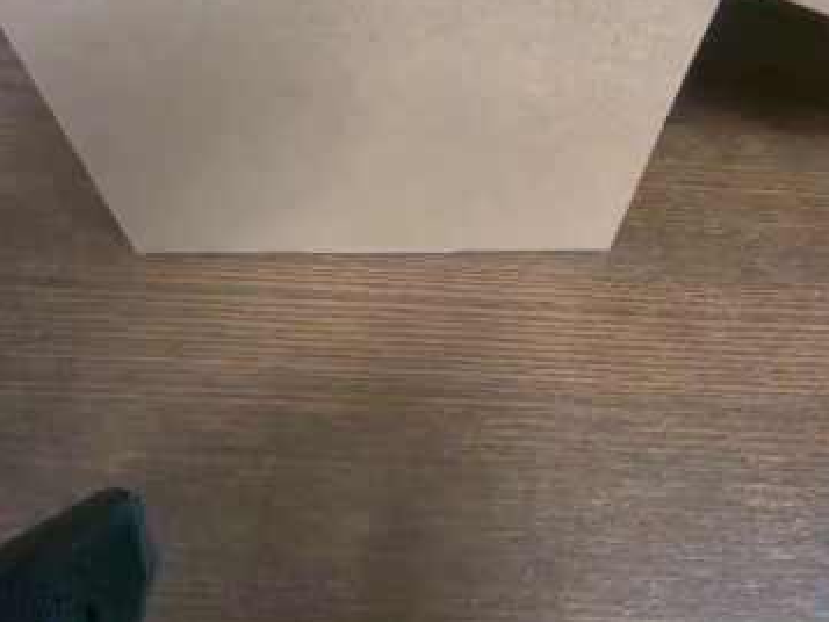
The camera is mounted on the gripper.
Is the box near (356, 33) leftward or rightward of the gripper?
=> Left.
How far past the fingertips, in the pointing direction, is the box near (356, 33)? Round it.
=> 0.07 meters.
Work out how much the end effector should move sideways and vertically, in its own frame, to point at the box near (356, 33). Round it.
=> Left 0.03 meters; up 0.05 meters.
